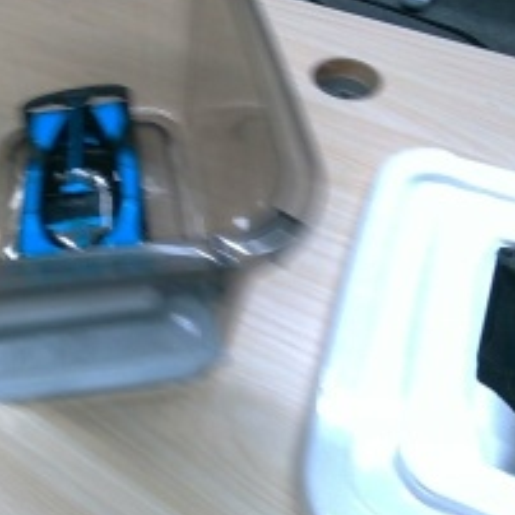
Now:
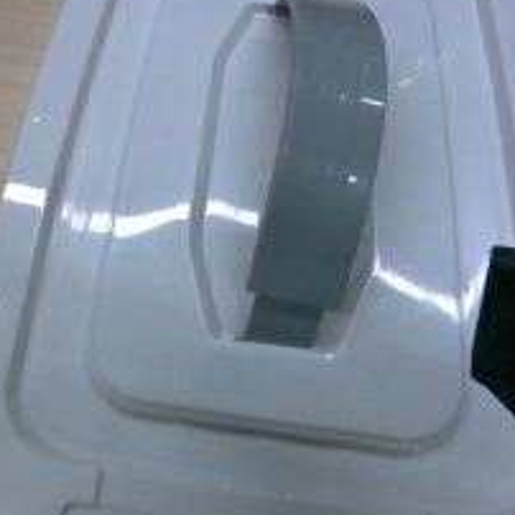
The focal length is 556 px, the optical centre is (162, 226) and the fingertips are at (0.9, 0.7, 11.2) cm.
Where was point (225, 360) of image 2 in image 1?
[493, 480]
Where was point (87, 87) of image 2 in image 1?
[387, 269]
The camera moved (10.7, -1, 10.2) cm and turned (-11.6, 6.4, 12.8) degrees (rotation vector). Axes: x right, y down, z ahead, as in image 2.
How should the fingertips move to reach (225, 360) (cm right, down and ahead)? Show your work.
Same point in image 1: (493, 480)
Lens distortion: small
Without the rotation = (493, 480) rotated by (11.6, -6.4, -12.8) degrees = (430, 282)
Disparity in x = 430 - 225 = 205 px
Pixels from centre = 430 - 162 = 268 px
Depth = (focal length · move right - pixels from centre · move ahead) / disparity = (556 · 10.7 - 268 · 10.2) / 205 = (5949.2 - 2733.6) / 205 = 3215.6 / 205 = 15.7 cm
Right of the camera = (x - centre x) · depth / focal length = (225 - 162) · 15.7 / 556 = 1.8 cm
Down from the camera = (y - centre y) · depth / focal length = (360 - 226) · 15.7 / 556 = 3.8 cm
Offset = (right, down, depth) - fingertips = (1.8, 3.8, 15.7) - (0.9, 0.7, 11.2) = (0.9, 3.1, 4.5) cm
Between the fingers? no
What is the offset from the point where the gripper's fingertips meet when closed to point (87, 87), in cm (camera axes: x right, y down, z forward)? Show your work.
Same point in image 1: (387, 269)
Lens distortion: small
Without the rotation = (387, 269) rotated by (11.6, -6.4, -12.8) degrees = (312, 114)
Disparity in x = 312 - 87 = 225 px
Pixels from centre = 312 - 162 = 150 px
Depth = (focal length · move right - pixels from centre · move ahead) / disparity = (556 · 10.7 - 150 · 10.2) / 225 = (5949.2 - 1530) / 225 = 4419.2 / 225 = 19.6 cm
Right of the camera = (x - centre x) · depth / focal length = (87 - 162) · 19.6 / 556 = -2.6 cm
Down from the camera = (y - centre y) · depth / focal length = (87 - 226) · 19.6 / 556 = -4.9 cm
Offset = (right, down, depth) - fingertips = (-2.6, -4.9, 19.6) - (0.9, 0.7, 11.2) = (-3.5, -5.6, 8.4) cm
Between the fingers? no
